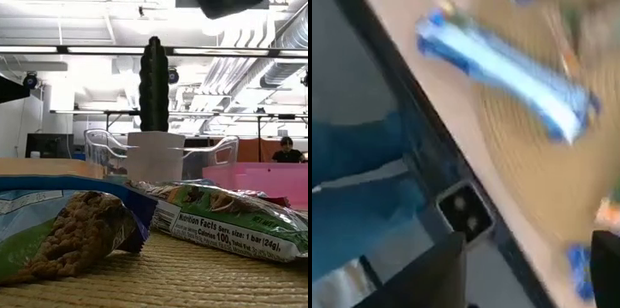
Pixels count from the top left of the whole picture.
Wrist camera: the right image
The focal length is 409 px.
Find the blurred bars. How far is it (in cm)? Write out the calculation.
Pixel: (508, 69)
Opposite edges: (424, 20), (586, 124)
Span in the image = √((586 - 424)² + (124 - 20)²) = 193 px
Physical span ≈ 12.8 cm
Depth = focal length · physical span / span in the image = 409 · 12.8 / 193 = 27.1 cm
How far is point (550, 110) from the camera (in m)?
0.252
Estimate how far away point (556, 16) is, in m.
0.252
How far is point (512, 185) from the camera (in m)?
0.314
